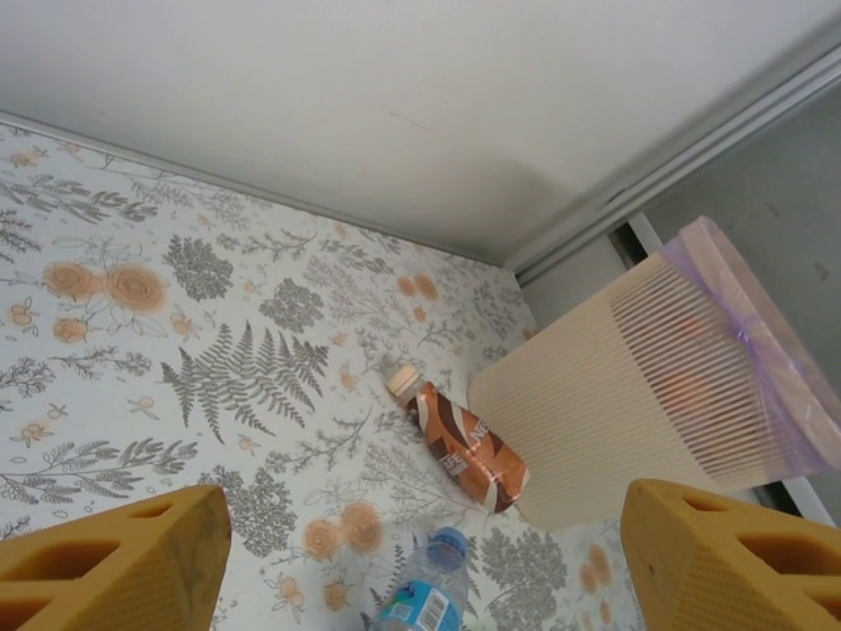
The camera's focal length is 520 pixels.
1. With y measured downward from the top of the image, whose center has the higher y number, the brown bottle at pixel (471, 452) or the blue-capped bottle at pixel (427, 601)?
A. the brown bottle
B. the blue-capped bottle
B
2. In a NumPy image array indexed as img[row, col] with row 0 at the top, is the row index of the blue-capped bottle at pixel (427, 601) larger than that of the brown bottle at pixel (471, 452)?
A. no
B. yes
B
